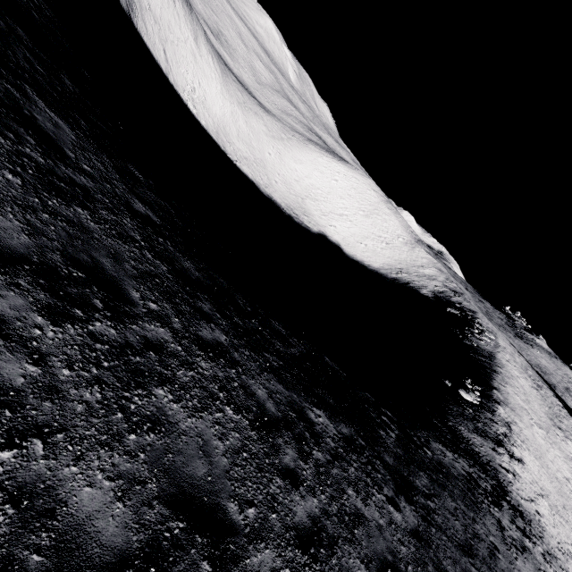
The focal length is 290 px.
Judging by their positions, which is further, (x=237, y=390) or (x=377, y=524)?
(x=377, y=524)

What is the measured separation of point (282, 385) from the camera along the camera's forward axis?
26.6 feet

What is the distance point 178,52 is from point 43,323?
211ft

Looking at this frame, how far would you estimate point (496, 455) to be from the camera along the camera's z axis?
24.2m

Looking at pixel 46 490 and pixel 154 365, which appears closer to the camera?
pixel 46 490

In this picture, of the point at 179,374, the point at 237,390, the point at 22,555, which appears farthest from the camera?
the point at 237,390

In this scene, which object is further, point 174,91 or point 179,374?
point 174,91

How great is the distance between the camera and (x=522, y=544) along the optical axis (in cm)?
1598

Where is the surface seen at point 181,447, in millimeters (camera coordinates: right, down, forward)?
(-1611, 2496, 4426)

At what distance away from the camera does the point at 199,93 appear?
2223 inches

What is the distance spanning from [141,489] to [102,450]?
711 millimetres

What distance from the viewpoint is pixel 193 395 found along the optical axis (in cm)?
526

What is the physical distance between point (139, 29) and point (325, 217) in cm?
5098

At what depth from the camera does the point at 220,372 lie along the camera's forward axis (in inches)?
247

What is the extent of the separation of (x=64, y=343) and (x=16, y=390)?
841 millimetres

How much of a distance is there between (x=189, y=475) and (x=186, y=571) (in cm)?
104

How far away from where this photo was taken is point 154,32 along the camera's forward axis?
44031 millimetres

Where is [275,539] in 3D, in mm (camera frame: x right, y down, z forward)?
(-171, 4212, 4754)

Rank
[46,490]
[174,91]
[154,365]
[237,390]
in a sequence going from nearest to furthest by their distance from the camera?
[46,490], [154,365], [237,390], [174,91]

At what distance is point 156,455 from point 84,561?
126 cm

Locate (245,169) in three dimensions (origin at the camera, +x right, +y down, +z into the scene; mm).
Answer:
(-9198, -26380, 64688)

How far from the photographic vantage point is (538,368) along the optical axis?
77.7 m

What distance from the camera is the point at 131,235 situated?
6.87m
